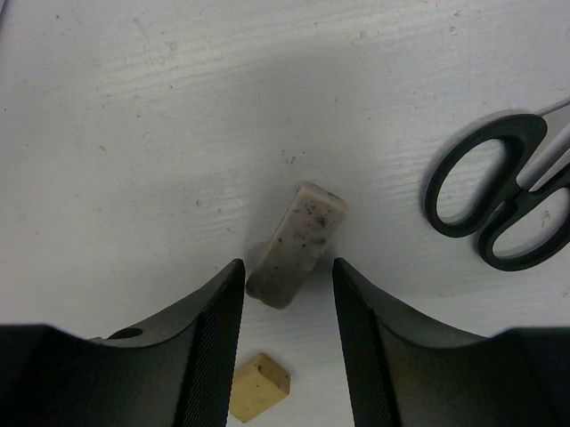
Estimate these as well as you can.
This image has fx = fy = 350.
Q: Scanning the image column by column from right to left, which do you reach first, the scissors or the speckled white eraser at <315, 213>?
A: the scissors
Q: Picture a shutter sliding down over the image from the top. Which gets covered first: the scissors or the beige eraser at <262, 382>?
A: the scissors
Q: Always grabbing the leftmost remaining item in view, which of the scissors or the speckled white eraser at <315, 213> gets picked second?
A: the scissors
